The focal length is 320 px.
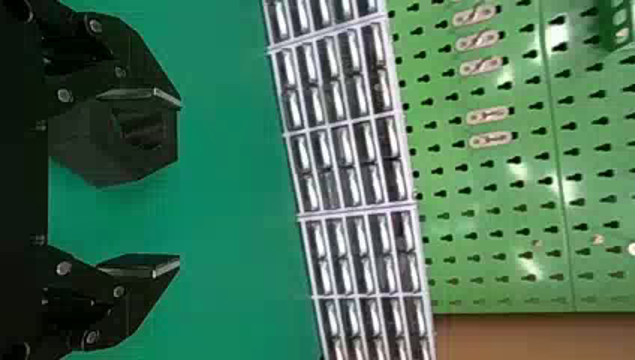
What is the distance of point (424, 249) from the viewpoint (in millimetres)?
734

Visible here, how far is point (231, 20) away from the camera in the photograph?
51.6 cm

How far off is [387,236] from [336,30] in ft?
1.259

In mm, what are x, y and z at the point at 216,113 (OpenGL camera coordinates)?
(-140, 95, -442)

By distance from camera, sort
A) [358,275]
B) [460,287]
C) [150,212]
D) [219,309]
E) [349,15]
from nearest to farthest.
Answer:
[150,212], [219,309], [349,15], [358,275], [460,287]

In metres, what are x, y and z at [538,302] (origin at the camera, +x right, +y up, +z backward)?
(0.461, -0.251, -0.672)

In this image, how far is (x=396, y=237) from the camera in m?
0.593

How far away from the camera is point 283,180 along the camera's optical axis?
614 mm

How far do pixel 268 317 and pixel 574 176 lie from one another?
63.1 cm

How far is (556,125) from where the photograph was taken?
624 mm

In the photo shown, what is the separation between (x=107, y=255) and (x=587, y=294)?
2.706 ft

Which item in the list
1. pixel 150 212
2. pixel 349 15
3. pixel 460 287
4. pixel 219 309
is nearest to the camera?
pixel 150 212

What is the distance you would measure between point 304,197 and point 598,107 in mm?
579

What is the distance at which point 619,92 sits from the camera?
1.926 feet

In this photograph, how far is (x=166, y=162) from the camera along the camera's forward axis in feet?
0.908

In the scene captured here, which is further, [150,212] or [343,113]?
[343,113]

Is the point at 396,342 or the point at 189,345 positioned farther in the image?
the point at 396,342

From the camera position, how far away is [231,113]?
47.7 cm

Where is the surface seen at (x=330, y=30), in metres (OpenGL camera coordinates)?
(0.020, 0.275, -0.583)

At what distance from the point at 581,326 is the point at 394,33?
28.22 inches

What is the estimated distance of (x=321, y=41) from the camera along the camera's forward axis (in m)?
0.590

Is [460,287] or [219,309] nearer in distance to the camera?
[219,309]

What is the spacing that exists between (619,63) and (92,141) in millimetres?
812
